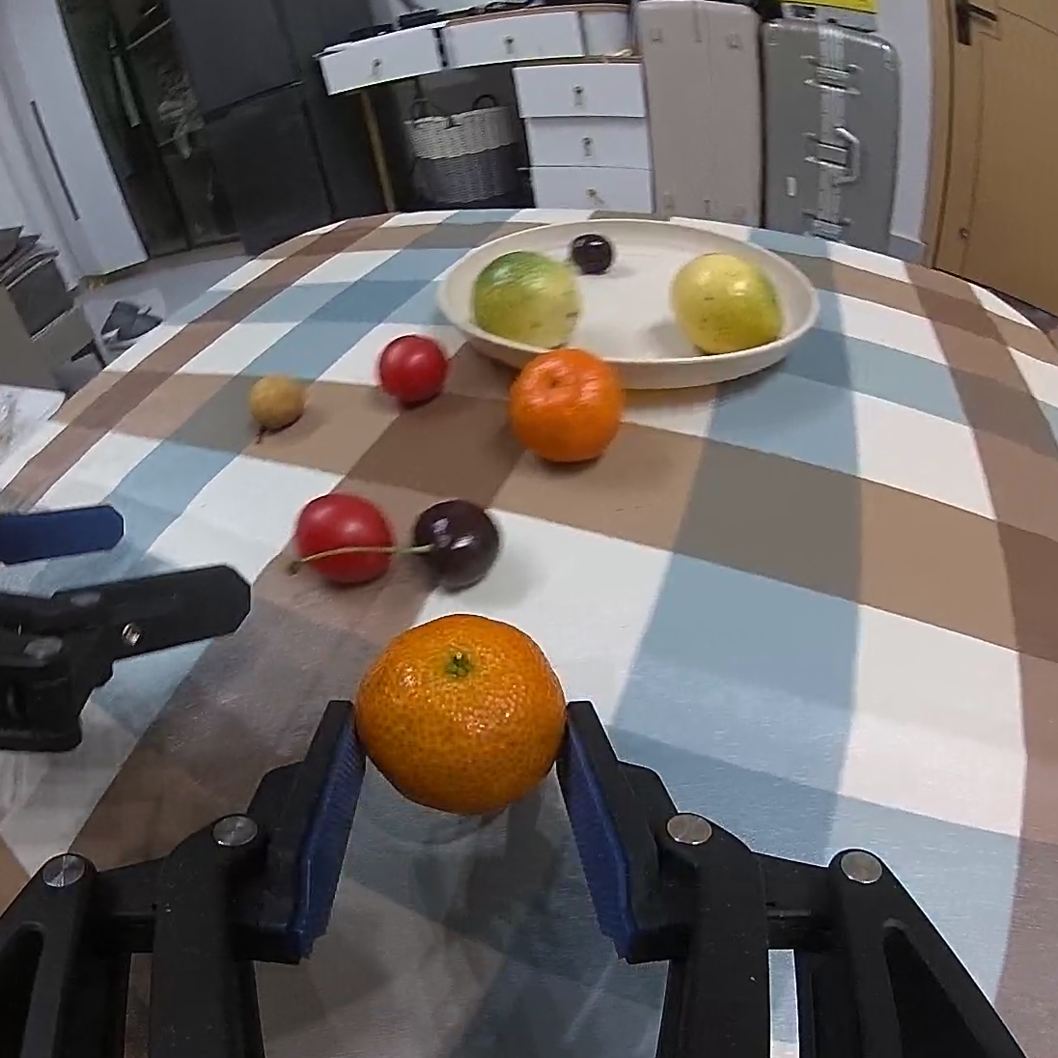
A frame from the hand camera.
Turned a quarter turn clockwise, would the yellow fruit at (x=722, y=295) sit above the dark cherry at (x=459, y=536) in the picture?
no

Measured horizontally, which side edge of the photo is a longer distance from the yellow fruit at (x=722, y=295): left or right?
left

